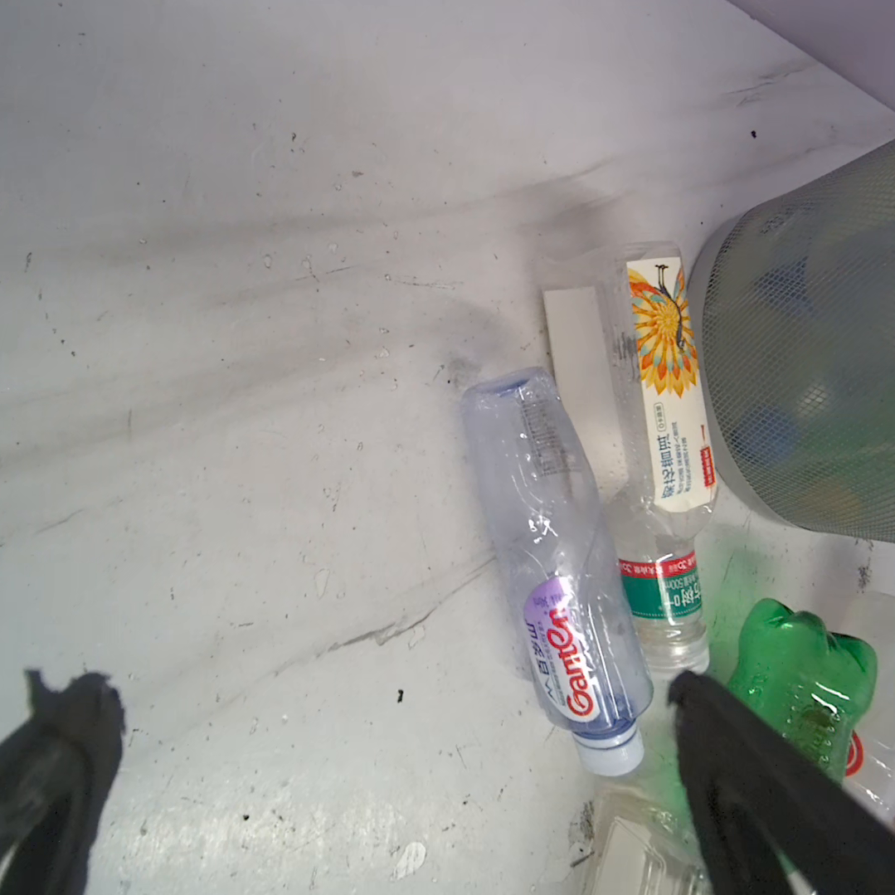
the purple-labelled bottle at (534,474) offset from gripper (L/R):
2.4 inches to the right
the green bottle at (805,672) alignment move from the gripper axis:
8.2 inches to the right, 6.5 inches down
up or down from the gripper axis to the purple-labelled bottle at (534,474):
down
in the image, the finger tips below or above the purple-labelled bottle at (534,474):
below
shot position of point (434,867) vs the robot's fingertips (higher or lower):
lower
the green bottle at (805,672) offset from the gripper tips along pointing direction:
5.2 inches
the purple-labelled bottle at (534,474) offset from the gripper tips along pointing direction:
5.9 inches
